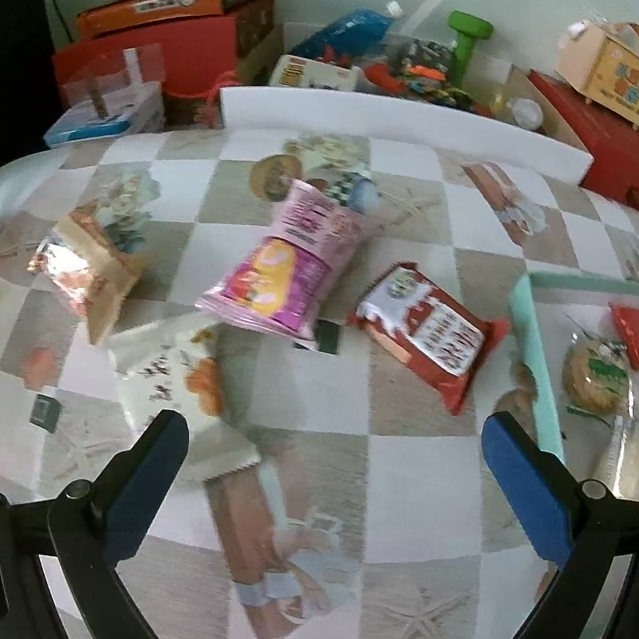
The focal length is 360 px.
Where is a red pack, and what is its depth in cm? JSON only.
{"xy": [416, 321], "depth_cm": 18.1}
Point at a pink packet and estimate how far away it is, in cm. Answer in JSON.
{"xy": [277, 289], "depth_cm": 17.5}
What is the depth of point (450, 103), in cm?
41.1
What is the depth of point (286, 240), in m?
0.185
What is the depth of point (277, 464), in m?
0.161
